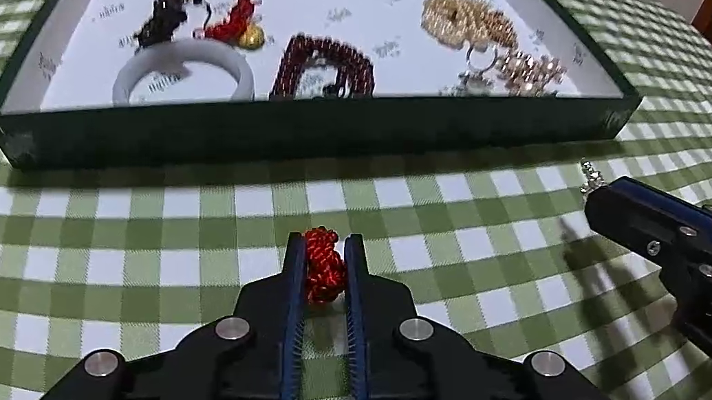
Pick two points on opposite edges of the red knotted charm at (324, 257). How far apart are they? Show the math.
Actual span ≈ 2.2 cm
Edge pixels: (324, 227), (325, 303)
Span in pixels = sqrt((325 - 324)^2 + (303 - 227)^2) = 76 px
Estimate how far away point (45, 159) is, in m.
0.15
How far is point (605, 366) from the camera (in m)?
0.13
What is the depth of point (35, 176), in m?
0.16
